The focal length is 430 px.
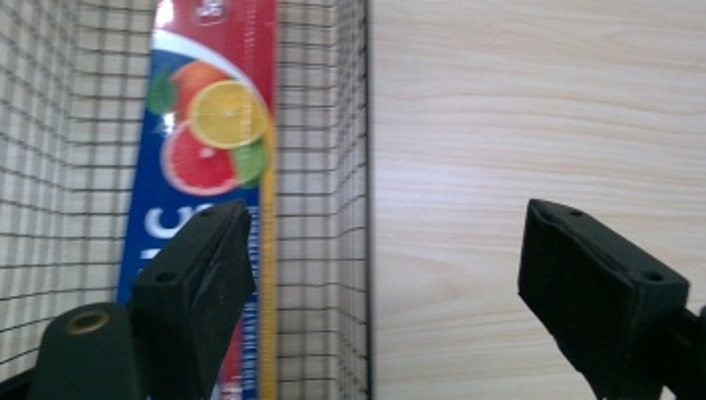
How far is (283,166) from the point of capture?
253 mm

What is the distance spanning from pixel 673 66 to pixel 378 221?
0.855 feet

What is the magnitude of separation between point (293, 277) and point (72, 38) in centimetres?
17.9

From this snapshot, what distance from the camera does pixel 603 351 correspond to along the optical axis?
7.5 cm

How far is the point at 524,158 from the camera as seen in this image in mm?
288

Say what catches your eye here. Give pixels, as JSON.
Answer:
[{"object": "long red-and-blue box", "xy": [209, 112]}]

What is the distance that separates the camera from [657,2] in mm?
332

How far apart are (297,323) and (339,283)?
1.28 inches

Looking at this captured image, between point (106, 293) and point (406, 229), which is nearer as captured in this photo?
point (106, 293)

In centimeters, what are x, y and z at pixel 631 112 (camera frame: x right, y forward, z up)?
(20.0, 31.3, 6.3)

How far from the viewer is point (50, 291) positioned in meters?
0.21

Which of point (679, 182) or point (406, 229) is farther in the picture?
point (679, 182)

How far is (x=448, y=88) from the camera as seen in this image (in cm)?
28.3

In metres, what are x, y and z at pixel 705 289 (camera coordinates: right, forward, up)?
(0.246, 0.305, -0.062)

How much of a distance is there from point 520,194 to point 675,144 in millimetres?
136

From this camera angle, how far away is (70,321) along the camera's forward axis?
64 millimetres

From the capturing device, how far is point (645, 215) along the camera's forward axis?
0.993 feet
